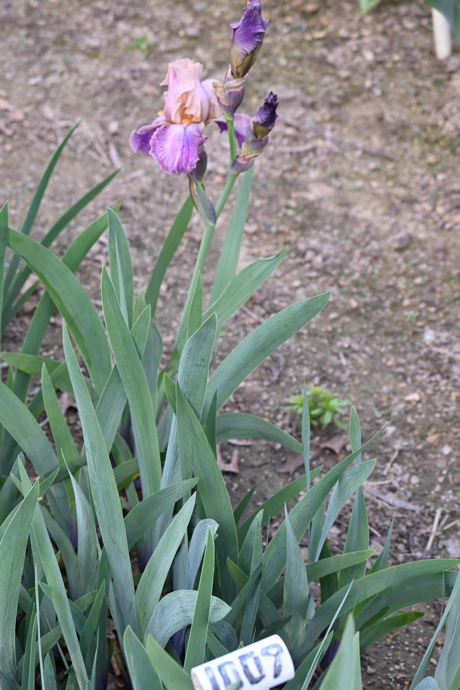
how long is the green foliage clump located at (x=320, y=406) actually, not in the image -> I make the green foliage clump located at (x=320, y=406) about 90 millimetres.
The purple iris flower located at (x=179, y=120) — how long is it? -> My estimate is 127 millimetres.
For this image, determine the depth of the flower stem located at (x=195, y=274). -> The depth is 939 millimetres.
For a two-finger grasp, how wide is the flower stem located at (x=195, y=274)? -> It's about 10 millimetres across.
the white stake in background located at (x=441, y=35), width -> 32 millimetres
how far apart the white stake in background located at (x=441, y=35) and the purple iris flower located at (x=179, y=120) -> approx 1042 millimetres
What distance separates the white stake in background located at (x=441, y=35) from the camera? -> Somewhere near 1730 millimetres.
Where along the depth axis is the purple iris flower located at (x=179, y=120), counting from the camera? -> Its depth is about 913 millimetres.
